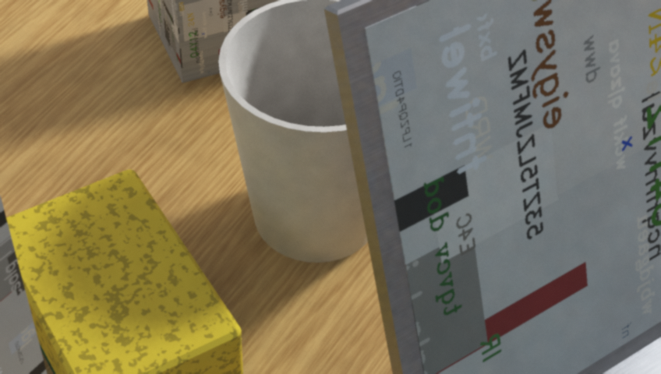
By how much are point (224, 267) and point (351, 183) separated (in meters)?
0.085

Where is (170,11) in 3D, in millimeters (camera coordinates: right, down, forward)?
(-84, -92, 642)

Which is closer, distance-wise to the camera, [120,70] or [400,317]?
[400,317]

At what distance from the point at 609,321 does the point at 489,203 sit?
0.102 metres

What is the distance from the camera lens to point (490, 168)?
1.477 feet

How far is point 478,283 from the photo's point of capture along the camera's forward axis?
0.469 m

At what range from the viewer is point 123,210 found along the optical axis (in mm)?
551

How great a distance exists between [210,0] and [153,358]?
0.698ft

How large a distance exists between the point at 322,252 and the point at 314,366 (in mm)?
59

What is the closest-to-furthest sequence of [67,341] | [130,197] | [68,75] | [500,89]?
1. [500,89]
2. [67,341]
3. [130,197]
4. [68,75]

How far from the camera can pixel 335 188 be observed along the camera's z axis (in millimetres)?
536

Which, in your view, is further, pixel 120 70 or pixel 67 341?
pixel 120 70

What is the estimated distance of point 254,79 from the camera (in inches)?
22.34

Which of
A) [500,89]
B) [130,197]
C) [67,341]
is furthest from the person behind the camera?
[130,197]

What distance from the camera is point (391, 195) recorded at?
1.408ft

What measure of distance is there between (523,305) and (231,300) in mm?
147

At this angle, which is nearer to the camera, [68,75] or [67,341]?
[67,341]

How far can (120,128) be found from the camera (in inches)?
25.28

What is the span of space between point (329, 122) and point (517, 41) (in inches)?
7.15

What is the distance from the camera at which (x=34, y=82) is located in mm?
664

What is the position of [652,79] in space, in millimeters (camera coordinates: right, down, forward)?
(126, -42, 481)

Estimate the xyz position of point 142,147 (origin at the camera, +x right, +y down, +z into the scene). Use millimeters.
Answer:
(-97, -20, 633)

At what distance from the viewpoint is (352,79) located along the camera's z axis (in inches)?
15.80
